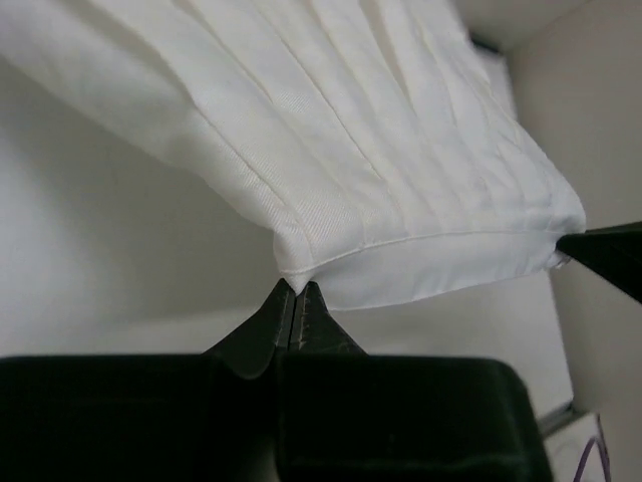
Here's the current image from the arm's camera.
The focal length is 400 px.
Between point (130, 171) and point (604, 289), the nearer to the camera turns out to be point (130, 171).
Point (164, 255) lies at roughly 14.2 inches from the camera.
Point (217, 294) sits 15.0 inches from the camera.
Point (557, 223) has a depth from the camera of 12.4 inches.
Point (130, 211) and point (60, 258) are 2.7 inches apart.
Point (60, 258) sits 12.5 inches from the camera.
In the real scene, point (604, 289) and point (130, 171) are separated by 31.0 inches, point to point.
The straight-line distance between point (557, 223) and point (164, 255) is 13.3 inches.
